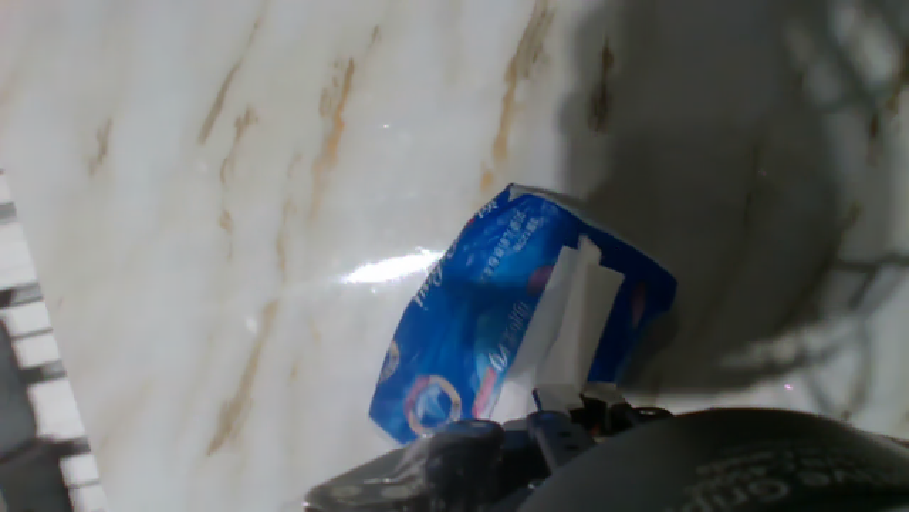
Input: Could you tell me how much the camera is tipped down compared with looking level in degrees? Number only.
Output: 85
